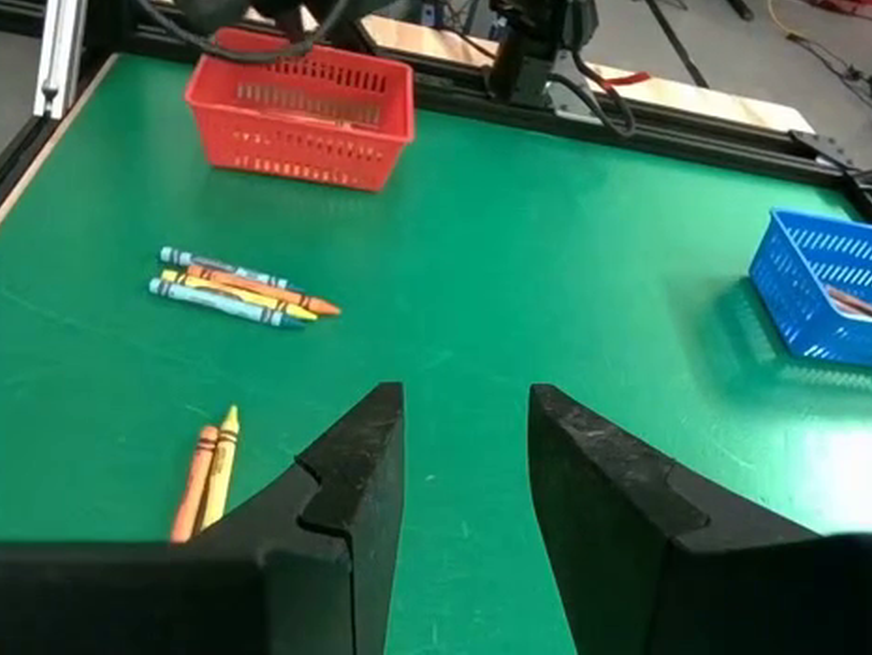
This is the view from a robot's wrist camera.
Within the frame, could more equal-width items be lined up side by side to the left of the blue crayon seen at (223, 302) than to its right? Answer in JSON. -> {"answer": "no"}
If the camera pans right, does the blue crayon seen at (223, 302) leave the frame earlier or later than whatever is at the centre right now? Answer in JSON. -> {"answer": "earlier"}
